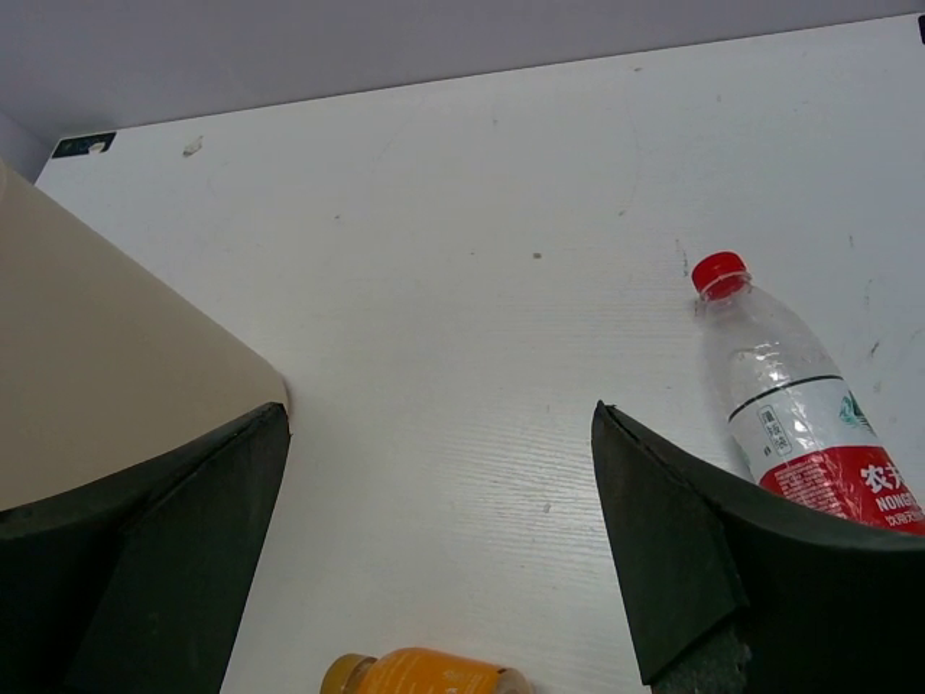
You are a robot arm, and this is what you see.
<question>how far is the bottle at (807, 440) off the gripper centerline, left or right? Answer in a sentence.</question>
<answer>My estimate is 17.8 cm right.</answer>
